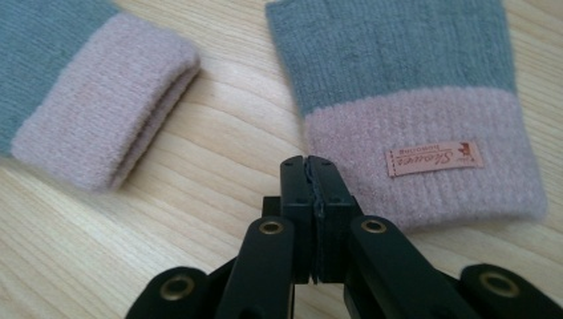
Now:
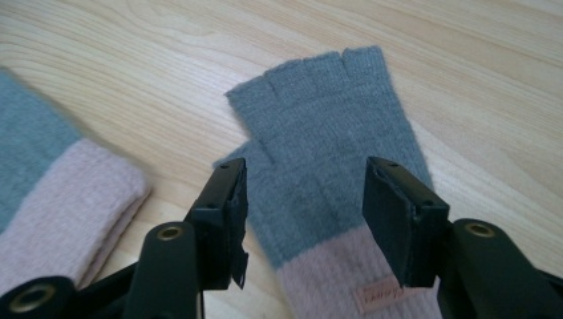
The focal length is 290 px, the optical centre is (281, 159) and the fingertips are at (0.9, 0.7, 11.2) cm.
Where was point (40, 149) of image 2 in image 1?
[76, 25]
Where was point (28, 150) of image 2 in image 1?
[63, 27]
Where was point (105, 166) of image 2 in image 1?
[151, 35]
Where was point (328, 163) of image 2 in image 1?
[395, 24]
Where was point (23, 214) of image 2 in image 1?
[61, 85]
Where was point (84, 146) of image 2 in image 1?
[125, 17]
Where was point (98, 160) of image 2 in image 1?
[143, 29]
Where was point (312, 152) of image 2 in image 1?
[380, 10]
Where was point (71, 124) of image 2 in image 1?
[108, 1]
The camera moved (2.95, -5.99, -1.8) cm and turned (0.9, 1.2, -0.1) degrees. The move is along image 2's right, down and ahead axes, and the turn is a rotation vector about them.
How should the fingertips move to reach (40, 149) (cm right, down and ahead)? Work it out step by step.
In image 1: (76, 25)
Lens distortion: small
Without the rotation = (76, 25) rotated by (-0.9, -1.2, 0.1) degrees = (69, 28)
Shift in y = 28 - 149 = -121 px
Pixels from centre = 28 - 159 = -131 px
Depth = (focal length · move down - pixels from centre · move ahead) / shift = (290 · (-5.99) - (-131) · (-1.8)) / (-121) = (-1737.1 - 235.8) / (-121) = -1972.9 / (-121) = 16.3 cm
Right of the camera ≈ -13.7 cm
Down from the camera ≈ -0.6 cm
Offset = (right, down, depth) - fingertips = (-13.7, -0.6, 16.3) - (0.9, 0.7, 11.2) = (-14.6, -1.3, 5.1) cm
Is that point where the fingertips would close? no
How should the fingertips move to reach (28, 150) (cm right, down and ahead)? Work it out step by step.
In image 1: (63, 27)
Lens distortion: small
Without the rotation = (63, 27) rotated by (-0.9, -1.2, 0.1) degrees = (55, 30)
Shift in y = 30 - 150 = -120 px
Pixels from centre = 30 - 159 = -129 px
Depth = (focal length · move down - pixels from centre · move ahead) / shift = (290 · (-5.99) - (-129) · (-1.8)) / (-120) = (-1737.1 - 232.2) / (-120) = -1969.3 / (-120) = 16.4 cm
Right of the camera ≈ -14.5 cm
Down from the camera ≈ -0.5 cm
Offset = (right, down, depth) - fingertips = (-14.5, -0.5, 16.4) - (0.9, 0.7, 11.2) = (-15.4, -1.2, 5.2) cm
Is that point where the fingertips would close? no
